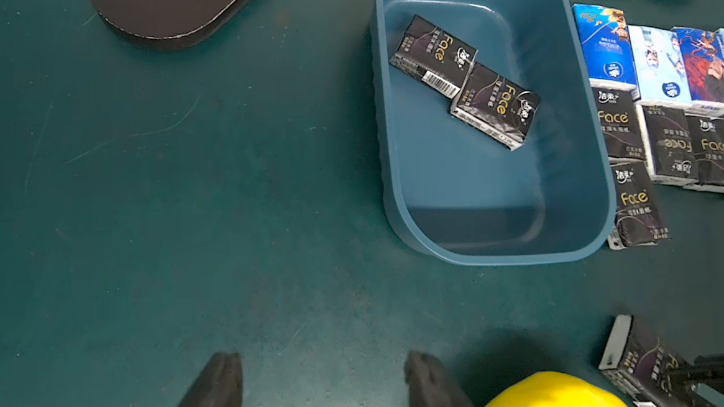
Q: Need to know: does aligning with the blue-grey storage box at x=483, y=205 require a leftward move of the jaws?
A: No
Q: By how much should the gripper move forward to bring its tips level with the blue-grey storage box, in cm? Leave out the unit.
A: 21.8
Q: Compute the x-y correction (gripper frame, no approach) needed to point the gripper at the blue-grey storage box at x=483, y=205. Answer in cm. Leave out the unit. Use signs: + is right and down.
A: (12.7, 10.6)
